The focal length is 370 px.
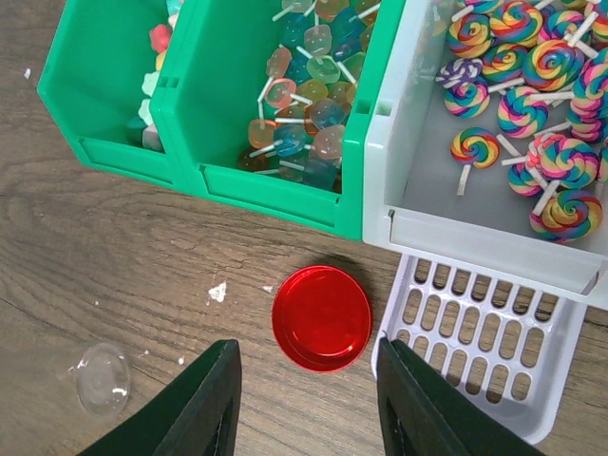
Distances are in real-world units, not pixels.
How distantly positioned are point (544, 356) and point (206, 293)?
0.216 meters

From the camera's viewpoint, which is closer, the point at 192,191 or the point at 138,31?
the point at 192,191

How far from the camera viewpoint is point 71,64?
0.871 feet

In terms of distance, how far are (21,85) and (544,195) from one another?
50.1 centimetres

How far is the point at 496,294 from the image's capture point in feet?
0.676

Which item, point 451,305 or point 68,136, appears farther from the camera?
point 68,136

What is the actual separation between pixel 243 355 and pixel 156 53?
26.5 centimetres

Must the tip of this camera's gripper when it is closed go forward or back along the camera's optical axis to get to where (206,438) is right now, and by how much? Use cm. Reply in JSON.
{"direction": "back", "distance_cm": 2.3}

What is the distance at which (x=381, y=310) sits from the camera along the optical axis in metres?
0.228

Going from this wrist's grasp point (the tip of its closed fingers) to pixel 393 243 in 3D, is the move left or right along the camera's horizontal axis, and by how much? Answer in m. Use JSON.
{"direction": "right", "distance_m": 0.047}

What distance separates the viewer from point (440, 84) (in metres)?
0.221

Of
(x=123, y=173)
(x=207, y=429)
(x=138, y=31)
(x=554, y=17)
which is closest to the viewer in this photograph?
(x=207, y=429)

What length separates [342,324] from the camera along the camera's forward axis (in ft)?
0.767

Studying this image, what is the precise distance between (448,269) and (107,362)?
0.898ft

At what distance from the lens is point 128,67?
30.4cm

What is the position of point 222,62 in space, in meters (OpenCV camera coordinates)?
(-0.050, -0.104, 0.231)

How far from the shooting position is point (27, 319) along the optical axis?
0.345 m

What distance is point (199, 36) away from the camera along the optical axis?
21.0cm

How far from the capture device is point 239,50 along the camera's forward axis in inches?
9.54

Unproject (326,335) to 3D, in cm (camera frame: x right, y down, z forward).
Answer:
(1.5, 6.9, 23.7)

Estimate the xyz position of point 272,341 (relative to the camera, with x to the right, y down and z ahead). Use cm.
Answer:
(-2.0, 7.7, 25.2)

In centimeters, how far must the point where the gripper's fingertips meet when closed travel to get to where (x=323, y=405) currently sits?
15.8

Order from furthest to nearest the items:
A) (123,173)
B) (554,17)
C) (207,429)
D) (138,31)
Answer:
(138,31)
(123,173)
(554,17)
(207,429)

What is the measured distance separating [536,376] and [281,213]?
164 mm

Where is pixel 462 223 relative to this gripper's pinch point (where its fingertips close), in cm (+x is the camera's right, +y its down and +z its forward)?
(7.5, -3.6, 8.1)

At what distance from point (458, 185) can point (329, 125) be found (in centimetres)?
8.8

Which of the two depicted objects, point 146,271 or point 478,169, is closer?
point 478,169
